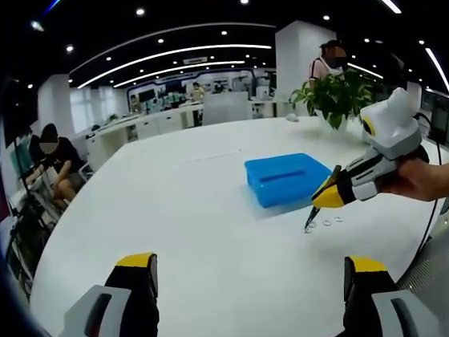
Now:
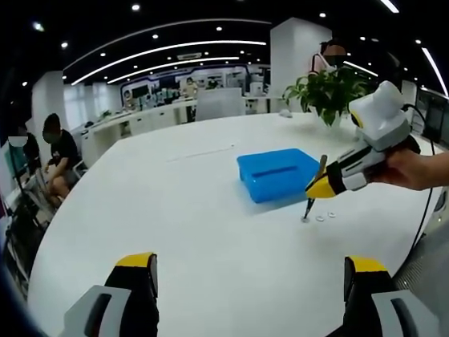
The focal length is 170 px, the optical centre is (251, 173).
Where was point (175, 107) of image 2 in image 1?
[182, 111]
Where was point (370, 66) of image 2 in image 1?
[375, 69]
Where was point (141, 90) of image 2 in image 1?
[147, 94]
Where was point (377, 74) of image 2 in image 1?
[382, 76]
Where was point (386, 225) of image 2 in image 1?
[392, 229]
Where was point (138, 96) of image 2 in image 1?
[144, 100]
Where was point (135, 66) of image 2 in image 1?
[141, 71]
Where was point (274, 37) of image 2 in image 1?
[279, 40]
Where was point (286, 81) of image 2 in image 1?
[292, 85]
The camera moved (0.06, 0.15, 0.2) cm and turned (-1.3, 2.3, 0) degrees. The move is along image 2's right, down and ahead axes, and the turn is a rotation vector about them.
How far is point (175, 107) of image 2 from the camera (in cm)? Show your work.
Match in image 1: (182, 111)
Lens distortion: too large to triangulate
Depth: about 219.1 cm
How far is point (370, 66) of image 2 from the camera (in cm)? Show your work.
Match in image 1: (375, 69)
Lens distortion: too large to triangulate
Depth: about 332.8 cm
